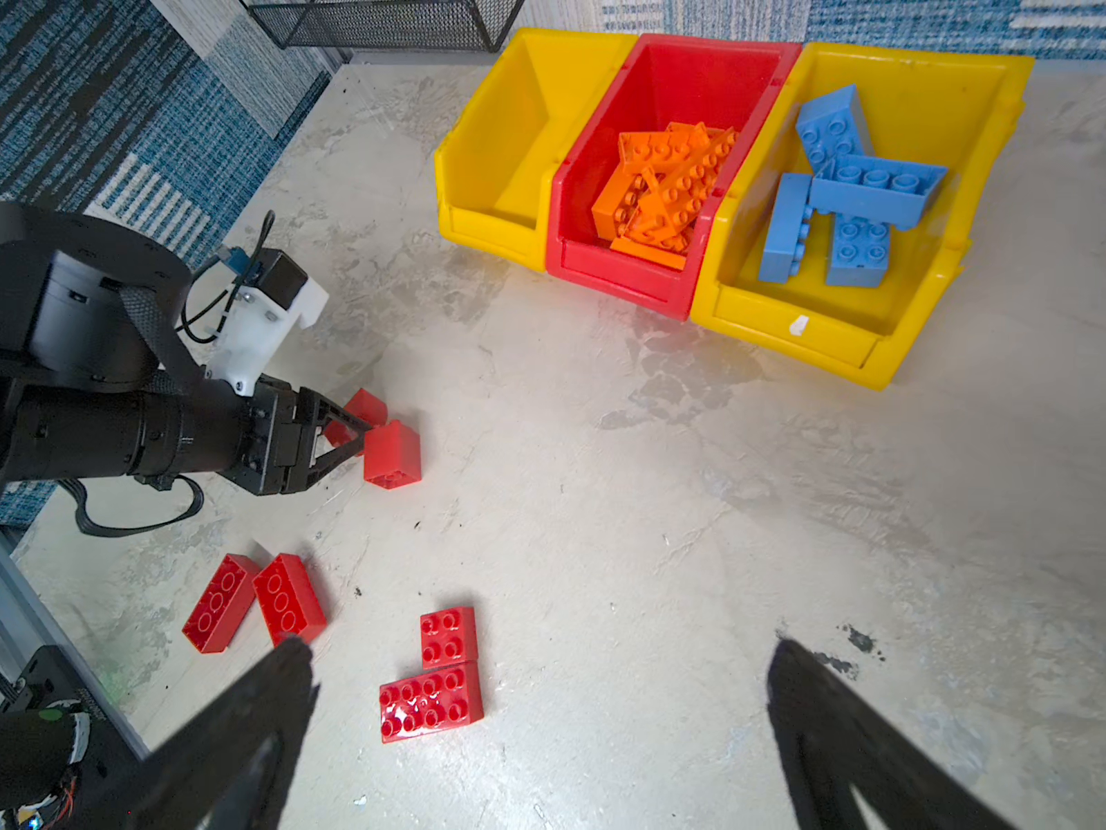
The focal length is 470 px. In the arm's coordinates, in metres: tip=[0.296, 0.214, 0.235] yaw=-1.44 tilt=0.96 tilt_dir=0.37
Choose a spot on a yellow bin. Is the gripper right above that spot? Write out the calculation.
Yellow bin: at (941, 102)
Where the gripper would land: (653, 658)
Gap right in the image ≈ 0.213 m
Gap up in the image ≈ 0.285 m
Image right, in the arm's axes = (cos(yaw), sin(yaw)) = (cos(-1.44), sin(-1.44)) = (0.130, -0.991)
Image up, in the arm's axes = (-sin(yaw), cos(yaw)) = (0.991, 0.130)
Move = gap right × image right + gap up × image up = 0.213 × (0.130, -0.991) + 0.285 × (0.991, 0.130) = (0.310, -0.174) m
Goal = tip + move = (0.296, 0.214) + (0.310, -0.174) = (0.606, 0.040) m
Distance to move = √(0.310² + (-0.174)²) = 0.355 m
Lined up (within 0.02 m)? 0.355 ≥ 0.02, so no
